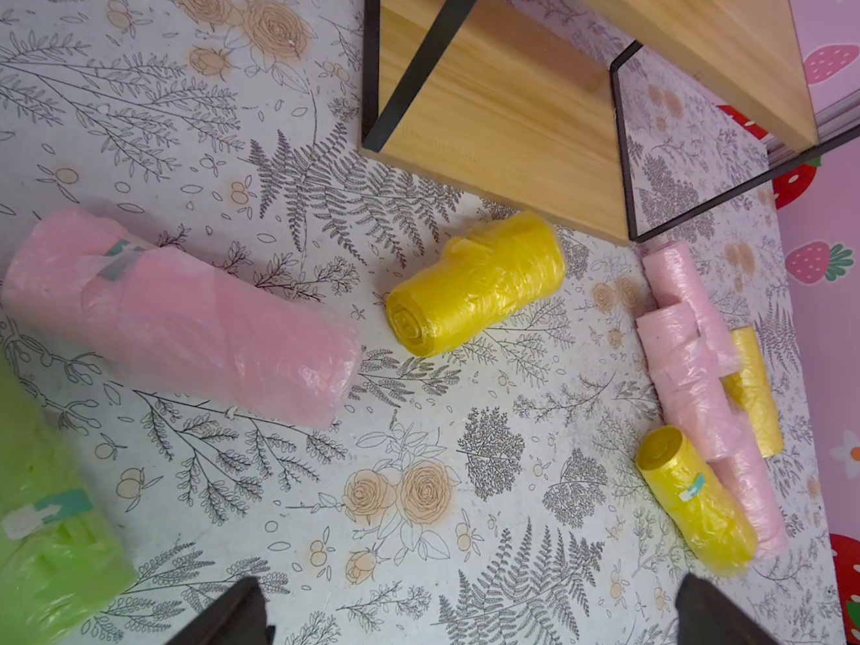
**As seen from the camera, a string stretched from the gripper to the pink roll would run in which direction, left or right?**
Left.

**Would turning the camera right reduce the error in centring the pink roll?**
No.

